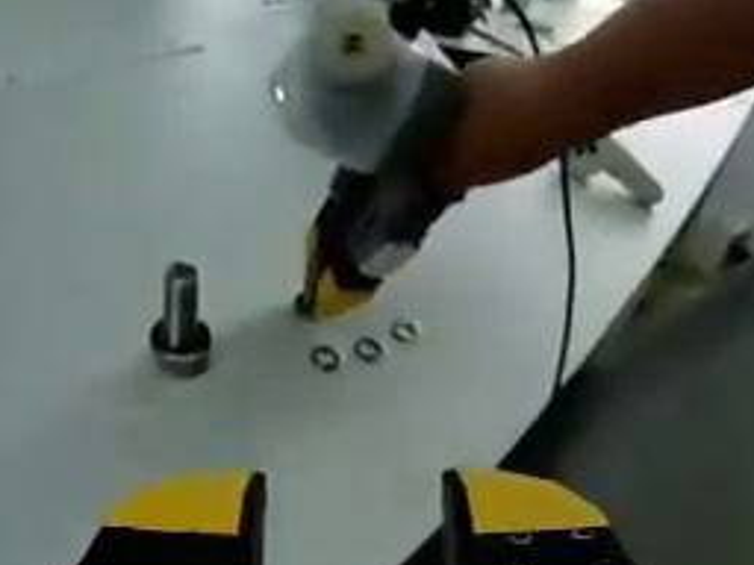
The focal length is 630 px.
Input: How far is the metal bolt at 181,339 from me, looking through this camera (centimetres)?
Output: I'd estimate 33.8 cm.
